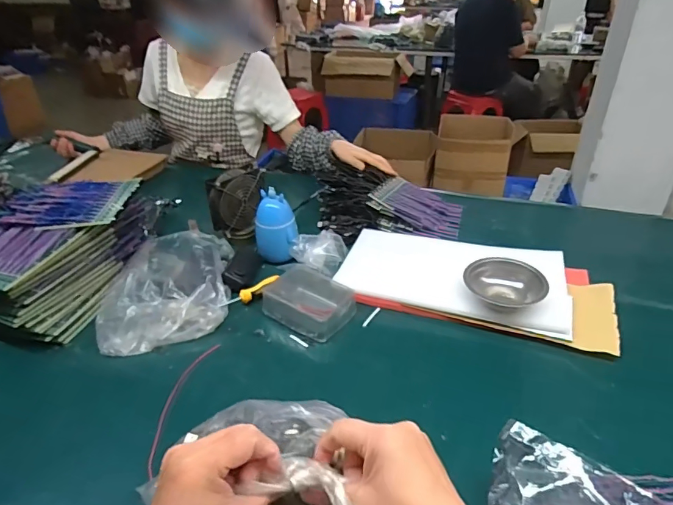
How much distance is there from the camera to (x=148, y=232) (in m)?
1.004

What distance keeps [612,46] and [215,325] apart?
229.5 centimetres

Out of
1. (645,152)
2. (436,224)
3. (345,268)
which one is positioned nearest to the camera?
(345,268)

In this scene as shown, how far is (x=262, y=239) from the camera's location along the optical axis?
0.911m

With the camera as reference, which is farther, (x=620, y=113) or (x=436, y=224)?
(x=620, y=113)

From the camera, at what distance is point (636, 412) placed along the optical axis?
2.073 feet

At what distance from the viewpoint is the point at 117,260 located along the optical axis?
2.835 feet

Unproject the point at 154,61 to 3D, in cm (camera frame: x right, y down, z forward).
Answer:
(-55.1, -57.7, 137.0)

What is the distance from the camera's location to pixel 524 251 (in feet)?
2.805

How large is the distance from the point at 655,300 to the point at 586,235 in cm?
21.7

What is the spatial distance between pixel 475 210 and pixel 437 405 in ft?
1.745

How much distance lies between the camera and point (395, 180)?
1122 mm

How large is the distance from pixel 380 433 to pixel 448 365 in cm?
42.9

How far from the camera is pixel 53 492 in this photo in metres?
0.555

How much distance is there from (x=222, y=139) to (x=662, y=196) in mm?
2074

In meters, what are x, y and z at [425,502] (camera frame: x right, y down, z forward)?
(0.058, 0.162, 0.293)

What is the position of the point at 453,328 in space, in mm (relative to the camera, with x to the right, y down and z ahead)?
(196, 127, 755)

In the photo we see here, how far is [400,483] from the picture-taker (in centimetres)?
29.9

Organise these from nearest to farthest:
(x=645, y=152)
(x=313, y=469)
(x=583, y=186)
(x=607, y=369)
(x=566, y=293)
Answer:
(x=313, y=469) → (x=607, y=369) → (x=566, y=293) → (x=645, y=152) → (x=583, y=186)

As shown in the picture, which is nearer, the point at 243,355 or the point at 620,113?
the point at 243,355

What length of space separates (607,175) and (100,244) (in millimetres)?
2237

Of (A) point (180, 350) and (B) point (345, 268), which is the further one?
(B) point (345, 268)

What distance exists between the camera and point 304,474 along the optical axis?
33.7cm
